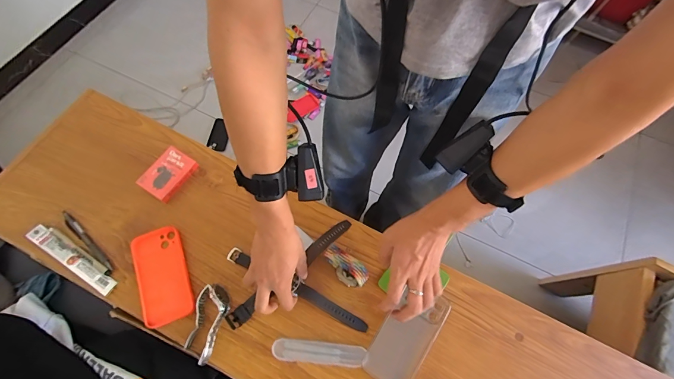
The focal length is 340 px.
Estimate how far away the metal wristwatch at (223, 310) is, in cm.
50.4
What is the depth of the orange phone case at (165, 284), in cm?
55.2
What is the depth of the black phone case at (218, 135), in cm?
138.6
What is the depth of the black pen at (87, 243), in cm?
57.1
